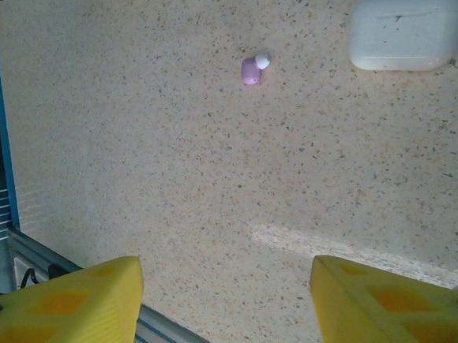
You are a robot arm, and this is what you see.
Is it true that advancing the gripper 40 cm would make its fingertips overshoot the tiny purple earbud?
Answer: Yes.
Gripper fingertips to the white case at x=406, y=31, straight line: at most 40 cm?
Answer: Yes.
I need the white case at x=406, y=31 at the tiny purple earbud. Do I move it left or right in the picture?
Answer: Left.
